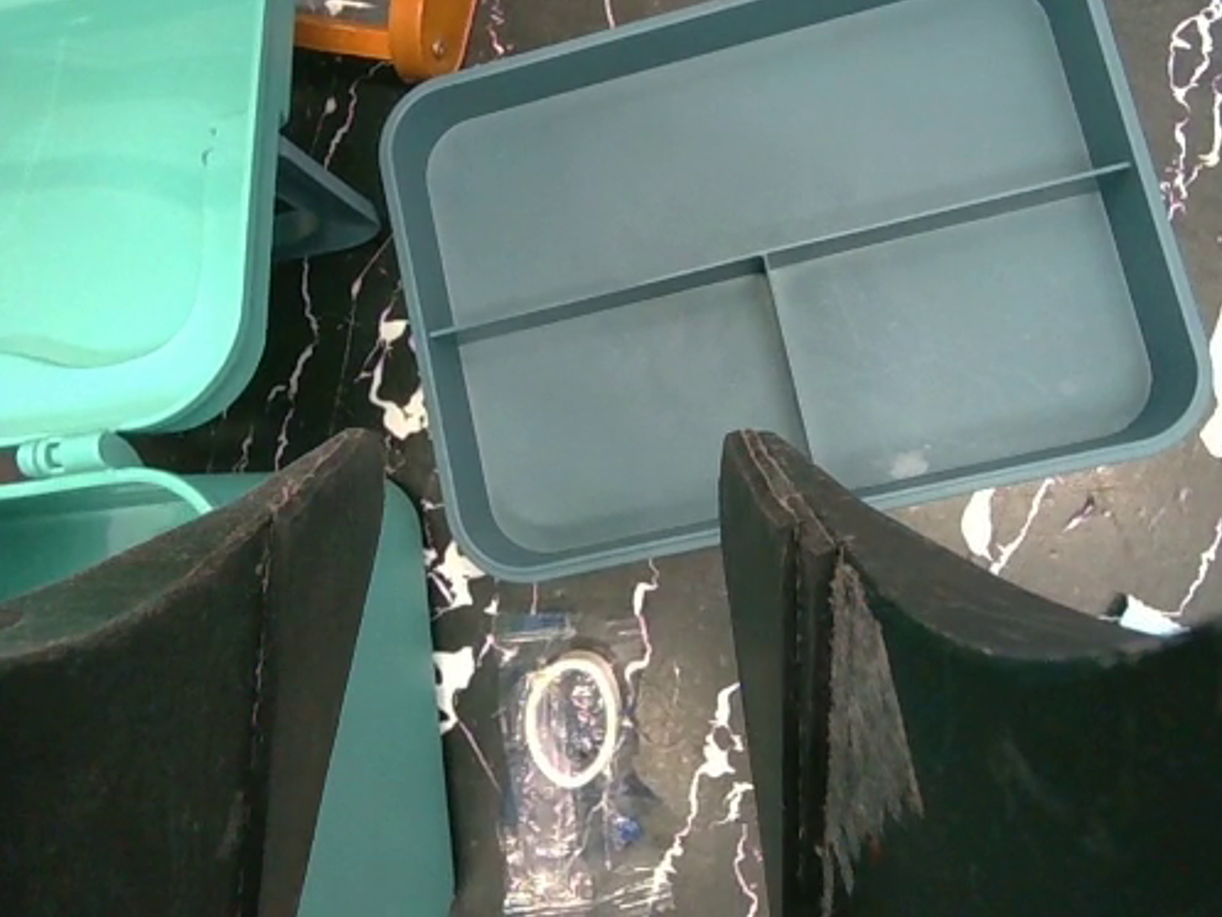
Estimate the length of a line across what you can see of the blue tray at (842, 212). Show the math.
True size: about 21.5 cm
Edges: (414, 324), (1151, 173)
Size in pixels = sqrt((1151 - 414)^2 + (324 - 173)^2) = 752 px
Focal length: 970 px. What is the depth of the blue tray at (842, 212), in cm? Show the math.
Distance = focal length * true size / size in pixels = 970 * 21.5 / 752 = 27.7 cm
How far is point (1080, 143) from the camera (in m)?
0.291
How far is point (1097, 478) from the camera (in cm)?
28.2
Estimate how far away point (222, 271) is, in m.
0.226
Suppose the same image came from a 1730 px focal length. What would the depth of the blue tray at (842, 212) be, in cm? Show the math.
Distance = focal length * true size / size in pixels = 1730 * 21.5 / 752 = 49.5 cm
